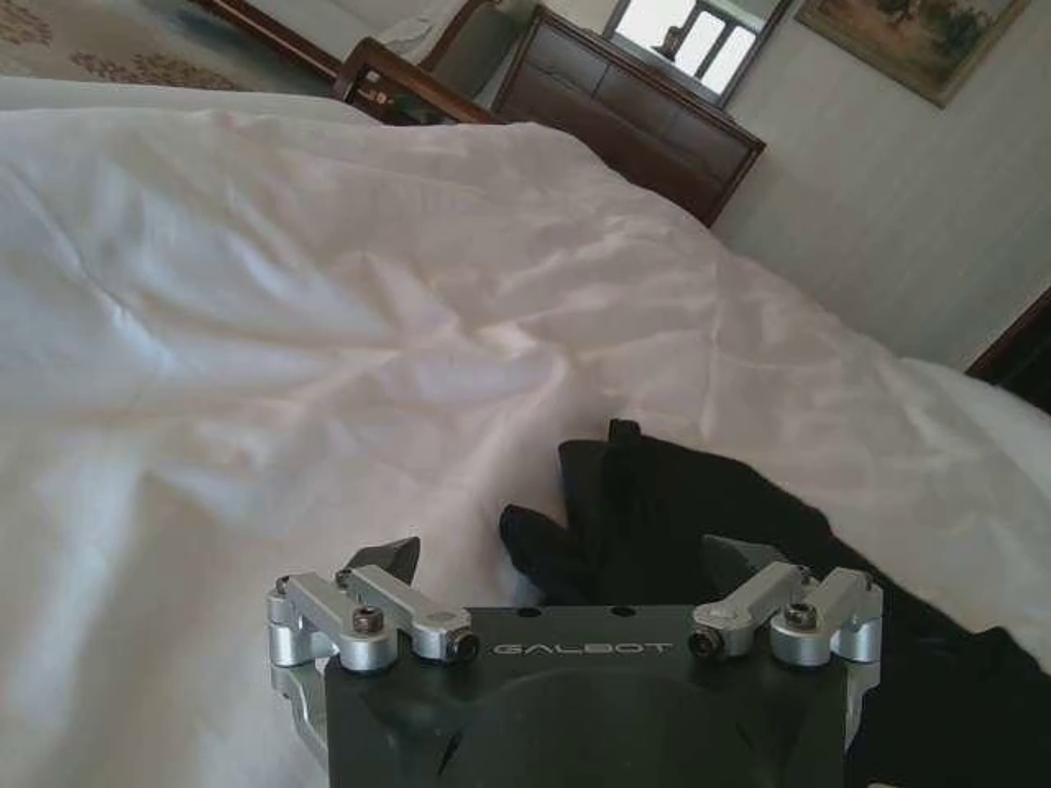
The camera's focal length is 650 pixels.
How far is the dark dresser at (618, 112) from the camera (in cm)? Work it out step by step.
Real size ≈ 111.6 cm
Edge pixels: (516, 58), (742, 178)
Size in pixels = sqrt((742 - 516)^2 + (178 - 58)^2) = 256 px
Distance from the camera = focal length * real size / size in pixels = 650 * 111.6 / 256 = 283.4 cm
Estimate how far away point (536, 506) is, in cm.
31.9
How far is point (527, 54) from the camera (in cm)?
280.4
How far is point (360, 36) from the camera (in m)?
2.891
